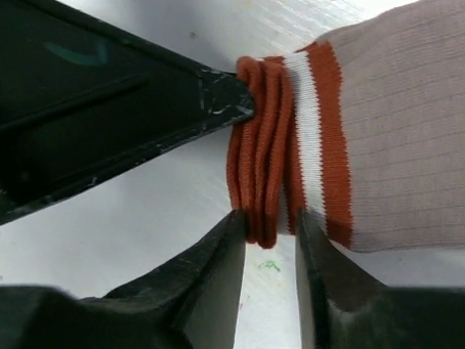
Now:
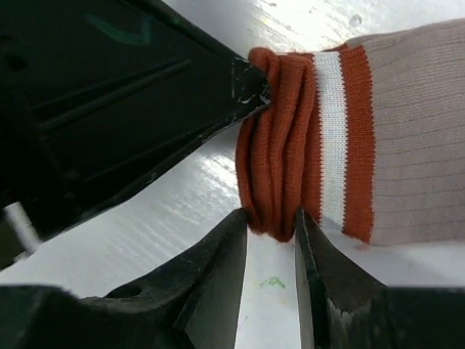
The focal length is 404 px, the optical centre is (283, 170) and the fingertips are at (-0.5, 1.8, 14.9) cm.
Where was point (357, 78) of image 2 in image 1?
[327, 76]
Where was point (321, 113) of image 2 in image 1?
[296, 115]
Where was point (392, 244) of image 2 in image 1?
[375, 250]
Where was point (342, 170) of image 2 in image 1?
[318, 173]
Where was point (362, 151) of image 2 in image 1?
[335, 153]
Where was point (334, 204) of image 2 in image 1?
[315, 208]
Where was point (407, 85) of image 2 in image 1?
[370, 79]
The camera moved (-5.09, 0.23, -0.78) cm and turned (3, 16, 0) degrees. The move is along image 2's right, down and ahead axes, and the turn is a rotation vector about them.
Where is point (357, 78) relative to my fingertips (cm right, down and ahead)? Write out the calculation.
Same point in image 1: (327, 76)
Lens distortion: small
Without the rotation = (327, 76) rotated by (-3, -16, 0) degrees = (213, 97)
Shift in x = 213 − 357 = -144 px
Pixels from centre = 213 − 283 = -70 px
Depth = (focal length × move right − pixels from centre × move ahead) / shift = (404 × (-5.09) − (-70) × (-0.78)) / (-144) = (-2056.36 − 54.6) / (-144) = -2110.96 / (-144) = 14.7 cm
Right of the camera = (x − centre x) × depth / focal length = (357 − 283) × 14.7 / 404 = 2.7 cm
Down from the camera = (y − centre y) × depth / focal length = (78 − 170) × 14.7 / 404 = -3.3 cm
Offset = (right, down, depth) − fingertips = (2.7, -3.3, 14.7) − (-0.5, 1.8, 14.9) = (3.2, -5.1, -0.2) cm
Between the fingers? no
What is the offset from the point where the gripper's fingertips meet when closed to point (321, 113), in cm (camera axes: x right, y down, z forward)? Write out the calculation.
Same point in image 1: (296, 115)
Lens distortion: small
Without the rotation = (296, 115) rotated by (-3, -16, 0) degrees = (181, 135)
Shift in x = 181 − 321 = -140 px
Pixels from centre = 181 − 283 = -102 px
Depth = (focal length × move right − pixels from centre × move ahead) / shift = (404 × (-5.09) − (-102) × (-0.78)) / (-140) = (-2056.36 − 79.56) / (-140) = -2135.92 / (-140) = 15.3 cm
Right of the camera = (x − centre x) × depth / focal length = (321 − 283) × 15.3 / 404 = 1.4 cm
Down from the camera = (y − centre y) × depth / focal length = (113 − 170) × 15.3 / 404 = -2.2 cm
Offset = (right, down, depth) − fingertips = (1.4, -2.2, 15.3) − (-0.5, 1.8, 14.9) = (1.9, -4.0, 0.4) cm
Between the fingers? no
